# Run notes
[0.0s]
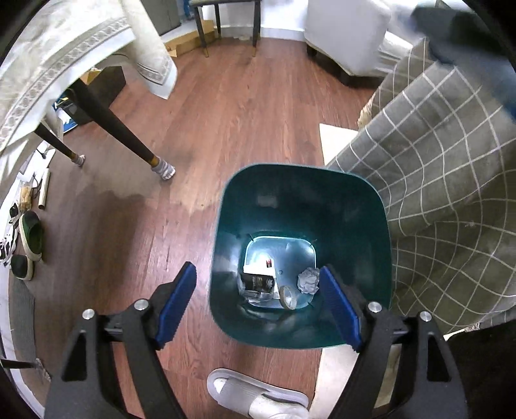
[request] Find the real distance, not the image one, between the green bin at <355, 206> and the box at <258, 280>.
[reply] About 0.262 m.
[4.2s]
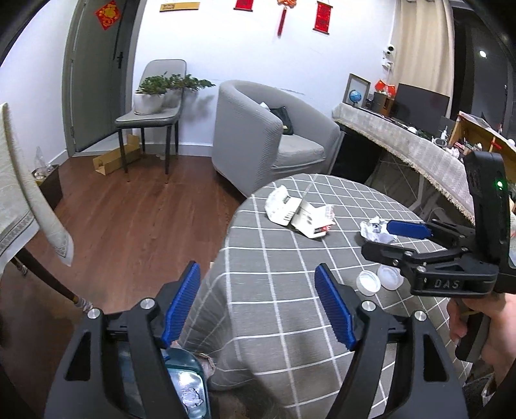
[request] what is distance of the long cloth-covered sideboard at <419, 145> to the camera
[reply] About 0.745 m.
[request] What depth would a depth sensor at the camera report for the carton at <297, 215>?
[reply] About 0.264 m.
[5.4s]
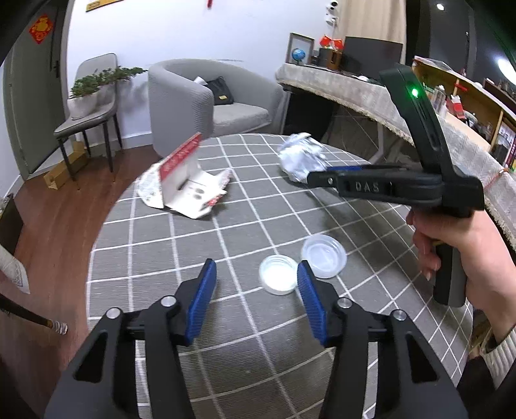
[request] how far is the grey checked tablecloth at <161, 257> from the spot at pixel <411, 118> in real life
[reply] About 0.217 m.
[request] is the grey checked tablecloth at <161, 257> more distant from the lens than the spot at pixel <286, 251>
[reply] Nope.
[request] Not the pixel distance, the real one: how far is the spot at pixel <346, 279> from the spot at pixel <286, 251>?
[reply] About 0.060 m.
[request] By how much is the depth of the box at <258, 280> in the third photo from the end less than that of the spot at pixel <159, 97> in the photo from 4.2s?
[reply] 0.567 m.
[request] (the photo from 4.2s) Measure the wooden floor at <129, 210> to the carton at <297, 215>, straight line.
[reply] About 1.033 m.
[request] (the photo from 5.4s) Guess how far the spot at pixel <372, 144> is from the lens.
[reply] About 1.209 m.
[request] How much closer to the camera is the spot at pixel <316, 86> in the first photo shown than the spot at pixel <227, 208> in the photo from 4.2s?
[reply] 0.330 m.
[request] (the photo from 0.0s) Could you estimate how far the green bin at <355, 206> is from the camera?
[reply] About 0.296 m.
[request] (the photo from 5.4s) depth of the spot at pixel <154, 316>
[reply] About 0.065 m.
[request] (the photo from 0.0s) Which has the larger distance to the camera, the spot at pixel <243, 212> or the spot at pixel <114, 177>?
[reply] The spot at pixel <114, 177>.
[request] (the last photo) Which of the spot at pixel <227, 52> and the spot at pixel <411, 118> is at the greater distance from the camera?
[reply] The spot at pixel <227, 52>.
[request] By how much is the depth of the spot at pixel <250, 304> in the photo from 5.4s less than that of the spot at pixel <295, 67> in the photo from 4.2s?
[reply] 1.111 m.
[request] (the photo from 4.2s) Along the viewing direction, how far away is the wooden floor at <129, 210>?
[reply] About 0.953 m.
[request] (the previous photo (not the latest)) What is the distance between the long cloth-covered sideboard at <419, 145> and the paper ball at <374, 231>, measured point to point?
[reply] About 0.960 m.
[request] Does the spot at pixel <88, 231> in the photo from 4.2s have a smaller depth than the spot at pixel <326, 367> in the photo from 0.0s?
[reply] Nope.
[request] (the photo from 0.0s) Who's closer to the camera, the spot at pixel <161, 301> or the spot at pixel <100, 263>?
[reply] The spot at pixel <161, 301>.
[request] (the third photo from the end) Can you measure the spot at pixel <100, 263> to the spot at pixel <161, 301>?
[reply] About 0.620 m.
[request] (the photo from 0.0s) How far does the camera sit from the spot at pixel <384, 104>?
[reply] About 0.286 m.
